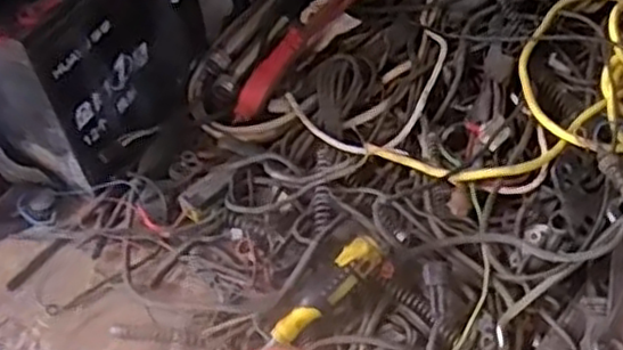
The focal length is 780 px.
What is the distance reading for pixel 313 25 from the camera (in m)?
0.70

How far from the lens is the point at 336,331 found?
536 mm

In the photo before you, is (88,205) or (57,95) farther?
(88,205)

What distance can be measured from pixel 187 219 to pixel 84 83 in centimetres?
12.6

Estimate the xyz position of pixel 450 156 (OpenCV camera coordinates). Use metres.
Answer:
(0.109, -0.014, 0.612)

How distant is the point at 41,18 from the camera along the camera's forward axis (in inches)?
22.08

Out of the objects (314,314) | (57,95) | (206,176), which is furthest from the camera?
(206,176)

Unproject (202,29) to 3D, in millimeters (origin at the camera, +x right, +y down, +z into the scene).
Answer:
(-96, -129, 713)

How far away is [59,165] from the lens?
649mm

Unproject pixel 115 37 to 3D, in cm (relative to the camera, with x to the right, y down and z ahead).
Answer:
(-14.8, -10.4, 61.8)

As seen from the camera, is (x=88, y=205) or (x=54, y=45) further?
(x=88, y=205)

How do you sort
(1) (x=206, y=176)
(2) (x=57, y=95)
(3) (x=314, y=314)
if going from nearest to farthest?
(3) (x=314, y=314) < (2) (x=57, y=95) < (1) (x=206, y=176)

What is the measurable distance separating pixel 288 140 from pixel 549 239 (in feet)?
0.74

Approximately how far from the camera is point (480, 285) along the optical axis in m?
0.54

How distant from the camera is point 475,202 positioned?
0.57m

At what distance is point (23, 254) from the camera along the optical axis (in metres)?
0.65

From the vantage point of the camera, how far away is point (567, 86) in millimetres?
625

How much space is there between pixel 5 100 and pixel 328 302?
297 mm

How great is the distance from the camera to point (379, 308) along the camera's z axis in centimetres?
54.2

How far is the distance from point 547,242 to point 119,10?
0.36 metres

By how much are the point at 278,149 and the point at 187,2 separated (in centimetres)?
15.5

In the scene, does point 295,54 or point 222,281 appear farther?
point 295,54

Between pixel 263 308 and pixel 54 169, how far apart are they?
223 millimetres
